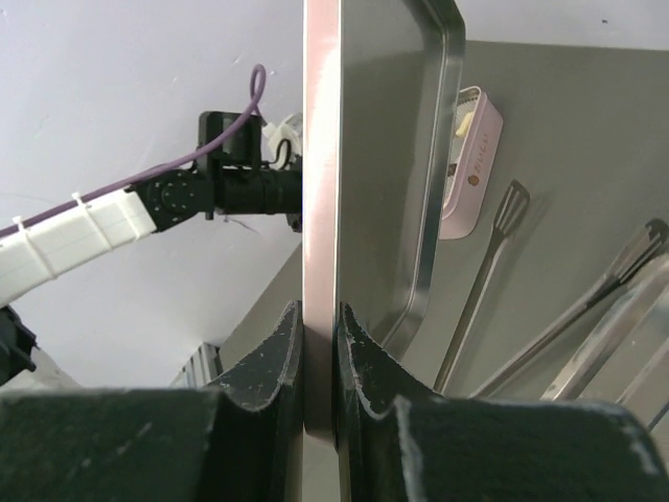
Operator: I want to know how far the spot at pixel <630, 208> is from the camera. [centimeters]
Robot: 35.8 cm.
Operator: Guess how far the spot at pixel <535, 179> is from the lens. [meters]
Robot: 0.444 m.
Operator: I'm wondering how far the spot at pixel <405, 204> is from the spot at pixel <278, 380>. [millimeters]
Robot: 159 mm.
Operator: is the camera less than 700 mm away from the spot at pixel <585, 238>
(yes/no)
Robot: Yes.
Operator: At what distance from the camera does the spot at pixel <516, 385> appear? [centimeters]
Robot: 36.3 cm.
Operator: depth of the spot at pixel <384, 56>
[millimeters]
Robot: 167 mm.
